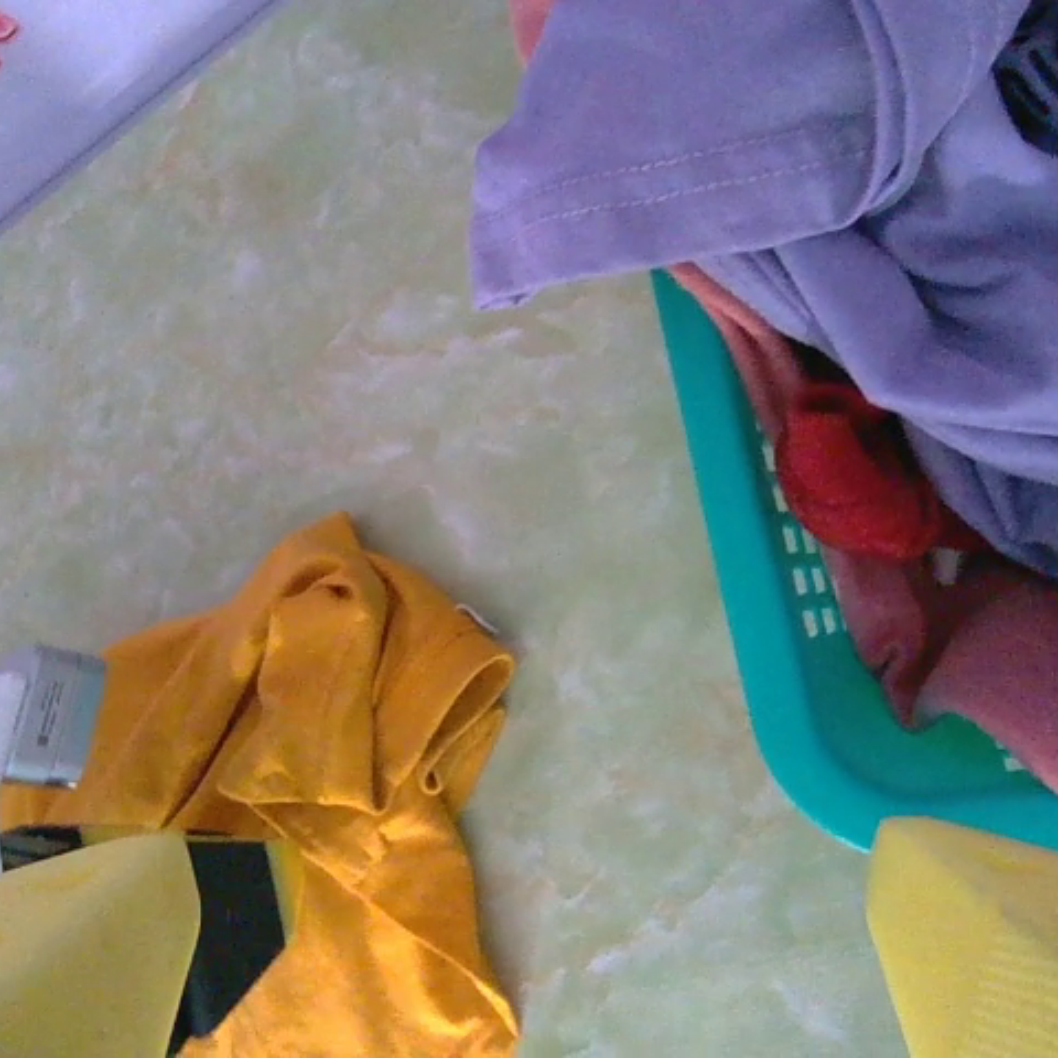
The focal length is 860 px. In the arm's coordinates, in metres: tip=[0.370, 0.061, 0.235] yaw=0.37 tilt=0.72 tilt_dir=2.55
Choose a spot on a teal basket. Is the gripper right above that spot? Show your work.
Teal basket: at (774, 684)
Where the gripper would land: (754, 750)
Offset right in the picture ~ 0.006 m
Offset up in the picture ~ 0.015 m
Picture right, in the arm's axes = (cos(yaw), sin(yaw)) = (cos(0.37), sin(0.37)) = (0.932, 0.362)
Picture up, in the arm's axes = (-sin(yaw), cos(yaw)) = (-0.362, 0.932)
Move = offset right * picture right + offset up * picture up = 0.006 * (0.932, 0.362) + 0.015 * (-0.362, 0.932) = (0.000, 0.016) m
Goal = tip + move = (0.370, 0.061) + (0.000, 0.016) = (0.370, 0.077) m
Length of the move = sqrt(0.000**2 + 0.016**2) = 0.016 m
Lined up (within 0.02 m)? 0.016 < 0.02, so yes
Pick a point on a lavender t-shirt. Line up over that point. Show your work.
Lavender t-shirt: at (951, 199)
Where the gripper would land: (754, 750)
Offset right in the picture ~ 0.050 m
Offset up in the picture ~ 0.112 m
Picture right, in the arm's axes = (cos(yaw), sin(yaw)) = (cos(0.37), sin(0.37)) = (0.932, 0.362)
Picture up, in the arm's axes = (-sin(yaw), cos(yaw)) = (-0.362, 0.932)
Move = offset right * picture right + offset up * picture up = 0.050 * (0.932, 0.362) + 0.112 * (-0.362, 0.932) = (0.006, 0.122) m
Goal = tip + move = (0.370, 0.061) + (0.006, 0.122) = (0.376, 0.183) m
Length of the move = sqrt(0.006**2 + 0.122**2) = 0.122 m
Lined up before the move (within 0.02 m)? 0.122 >= 0.02, so no
